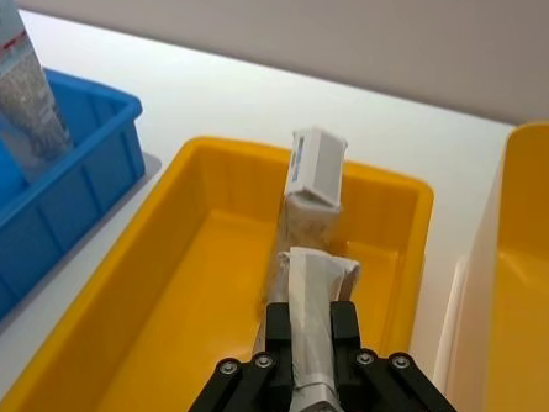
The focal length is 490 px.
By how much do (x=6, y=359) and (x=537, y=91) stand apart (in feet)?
1.51

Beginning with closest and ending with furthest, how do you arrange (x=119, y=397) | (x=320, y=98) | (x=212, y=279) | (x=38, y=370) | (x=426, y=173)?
(x=38, y=370) < (x=119, y=397) < (x=212, y=279) < (x=426, y=173) < (x=320, y=98)

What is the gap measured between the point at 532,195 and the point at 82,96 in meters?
0.35

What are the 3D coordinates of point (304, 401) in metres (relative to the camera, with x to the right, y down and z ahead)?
(0.009, 0.059, 0.143)

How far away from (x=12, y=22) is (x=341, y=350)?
0.33 metres

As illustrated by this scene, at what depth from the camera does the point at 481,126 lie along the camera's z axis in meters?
0.45

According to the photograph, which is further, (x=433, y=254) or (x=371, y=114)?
(x=371, y=114)

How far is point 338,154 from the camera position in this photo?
26.5 centimetres

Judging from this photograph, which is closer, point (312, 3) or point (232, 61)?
point (312, 3)

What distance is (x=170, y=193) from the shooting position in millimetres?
316

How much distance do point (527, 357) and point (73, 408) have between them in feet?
0.89

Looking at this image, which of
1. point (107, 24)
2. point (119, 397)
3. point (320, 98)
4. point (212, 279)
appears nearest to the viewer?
point (119, 397)

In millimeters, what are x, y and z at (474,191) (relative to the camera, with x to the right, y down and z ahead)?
(167, -12, 400)

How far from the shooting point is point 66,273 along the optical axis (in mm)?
366

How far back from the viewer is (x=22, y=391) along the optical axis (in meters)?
0.23

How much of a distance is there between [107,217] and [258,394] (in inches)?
11.83

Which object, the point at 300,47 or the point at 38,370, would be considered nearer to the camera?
the point at 38,370

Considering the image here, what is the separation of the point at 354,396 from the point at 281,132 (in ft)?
1.08

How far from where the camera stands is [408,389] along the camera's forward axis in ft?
0.45

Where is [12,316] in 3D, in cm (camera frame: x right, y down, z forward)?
(-18.4, 7.8, 34.0)

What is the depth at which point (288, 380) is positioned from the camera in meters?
0.14

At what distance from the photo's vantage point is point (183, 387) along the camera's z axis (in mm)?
283

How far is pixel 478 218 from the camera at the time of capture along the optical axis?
382mm
